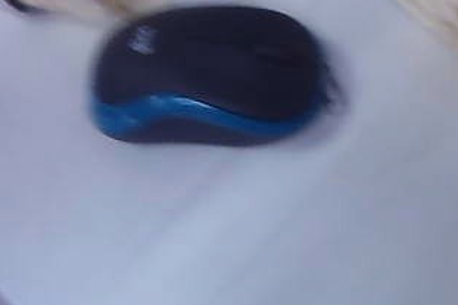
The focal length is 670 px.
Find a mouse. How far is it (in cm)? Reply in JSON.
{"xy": [229, 75], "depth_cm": 25.1}
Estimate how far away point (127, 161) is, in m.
0.280
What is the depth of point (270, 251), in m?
0.252
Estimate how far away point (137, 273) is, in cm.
25.7
